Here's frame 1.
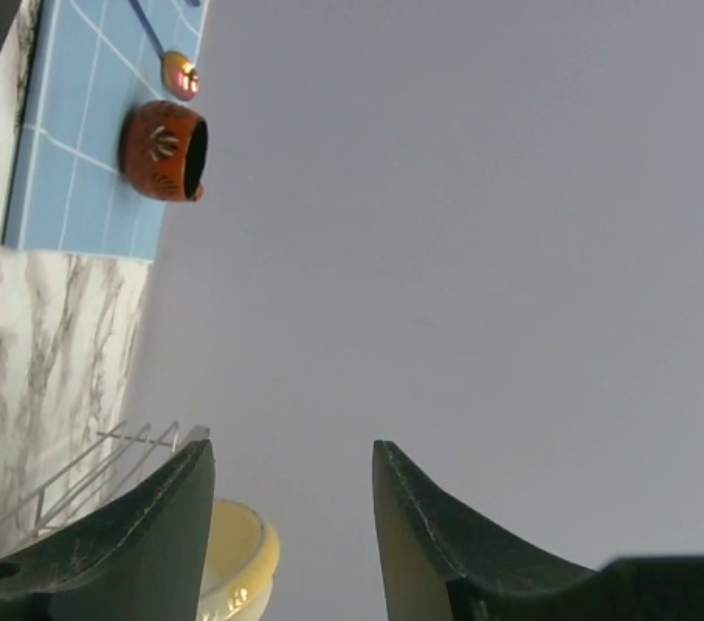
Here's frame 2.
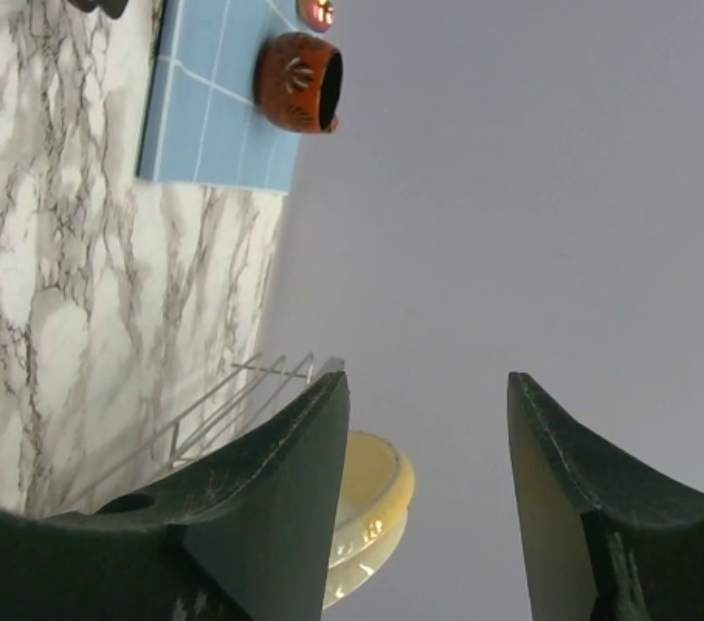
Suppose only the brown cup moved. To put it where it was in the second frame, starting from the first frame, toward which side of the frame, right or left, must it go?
right
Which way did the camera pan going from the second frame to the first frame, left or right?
right
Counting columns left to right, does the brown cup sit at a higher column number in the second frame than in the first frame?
yes
